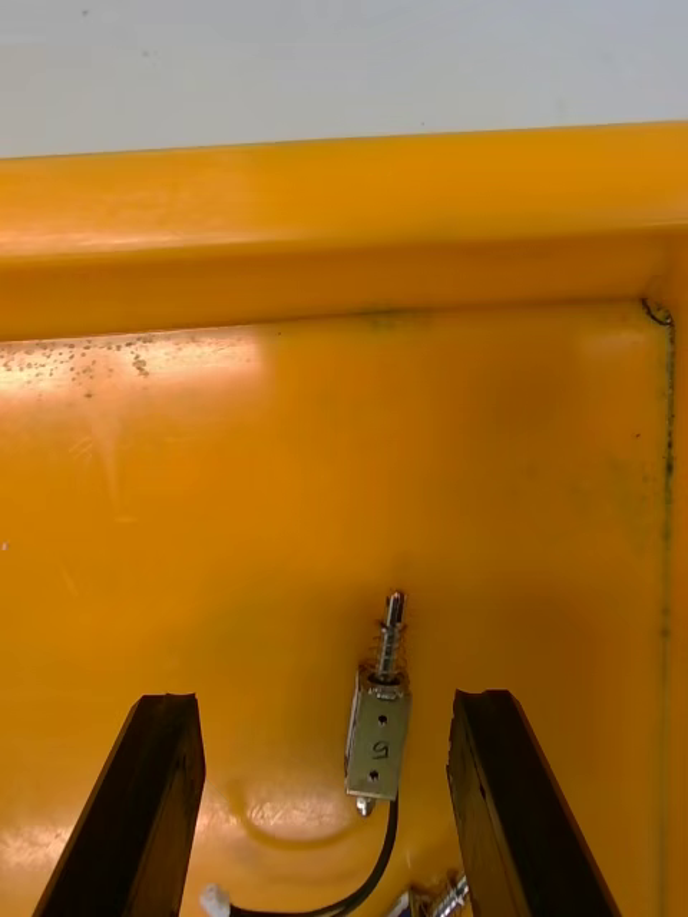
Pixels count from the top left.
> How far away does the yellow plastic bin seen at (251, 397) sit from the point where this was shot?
About 15.0 cm
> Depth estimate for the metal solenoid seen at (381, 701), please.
About 14.5 cm
